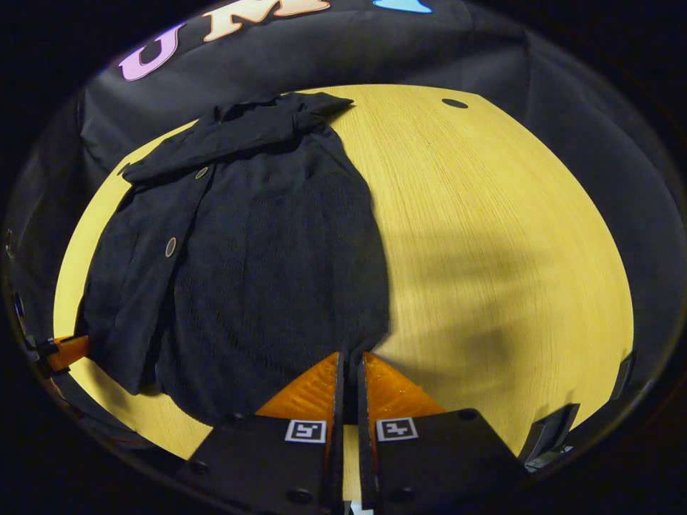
Point (335, 145) sits 234 millimeters from the camera.
The scene depth at point (437, 169) is 211 millimeters.
Point (514, 296) is at a depth of 139 millimeters.
